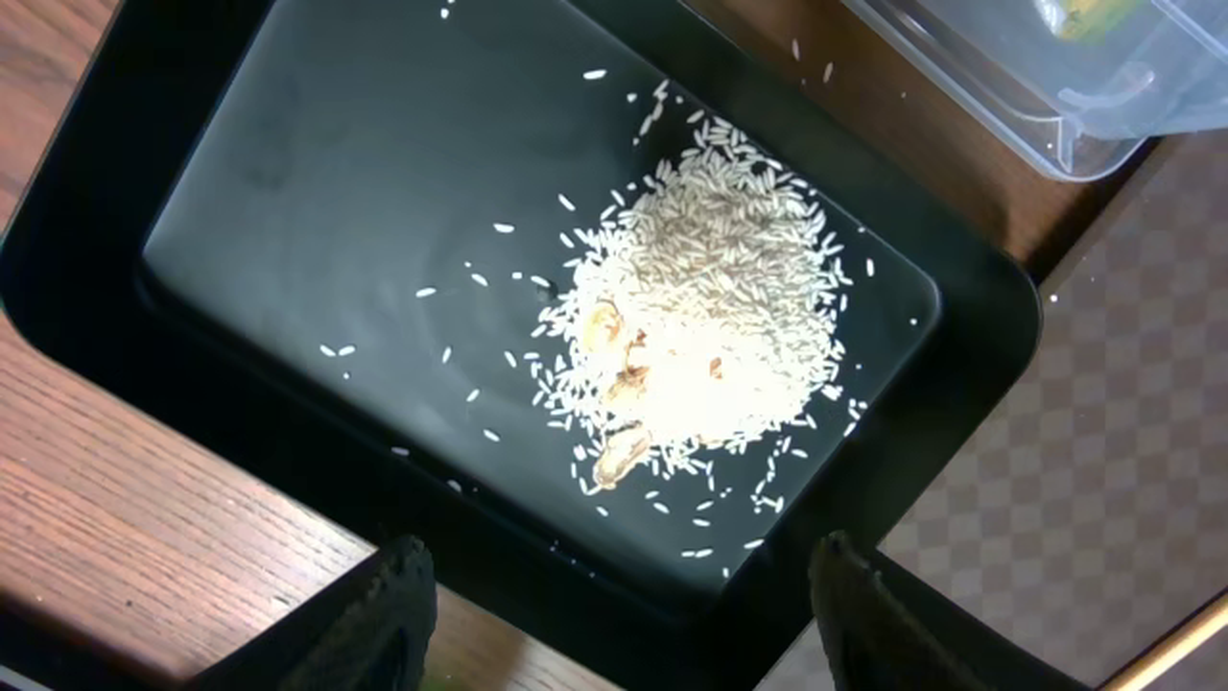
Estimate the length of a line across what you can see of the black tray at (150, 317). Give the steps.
Physical size ≈ 27.5 cm
Opposite edges: (110, 33), (914, 498)
Size in the image = √((914 − 110)² + (498 − 33)²) = 929 px
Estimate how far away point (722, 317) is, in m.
0.215
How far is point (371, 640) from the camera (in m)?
0.080
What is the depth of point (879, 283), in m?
0.222
